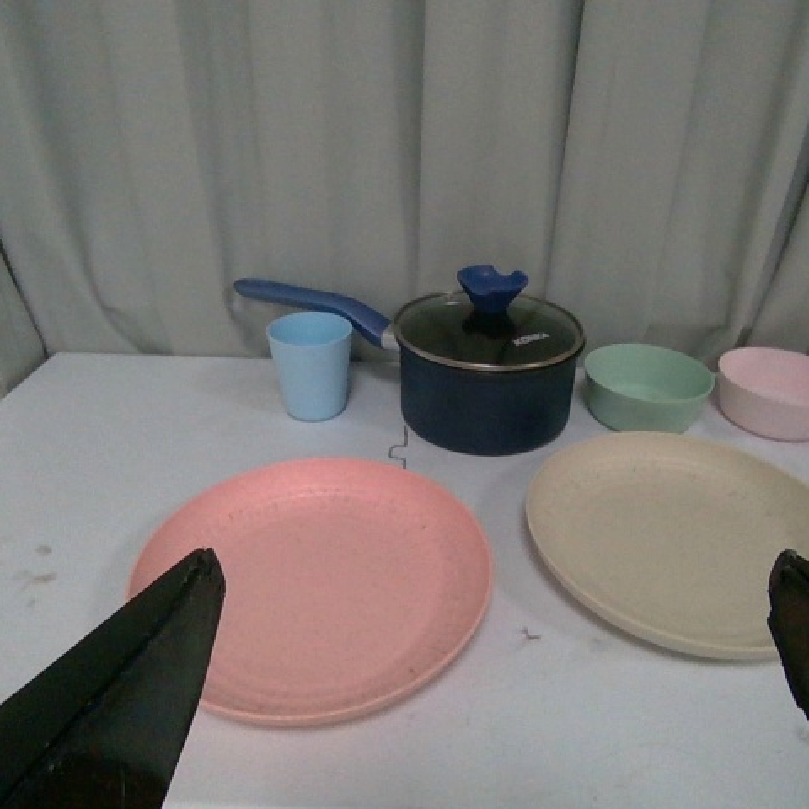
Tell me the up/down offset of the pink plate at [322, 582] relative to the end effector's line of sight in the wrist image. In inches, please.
That's 9.9 inches down, gripper frame.
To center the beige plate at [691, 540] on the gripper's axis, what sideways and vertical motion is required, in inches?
Move the gripper 7.4 inches to the right and 9.9 inches down.
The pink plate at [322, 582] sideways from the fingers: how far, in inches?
2.9 inches to the left, roughly.
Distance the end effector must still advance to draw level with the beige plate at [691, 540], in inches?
That'd be 11.7 inches.
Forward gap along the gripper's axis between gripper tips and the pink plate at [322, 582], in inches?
10.0 inches along the approach axis.
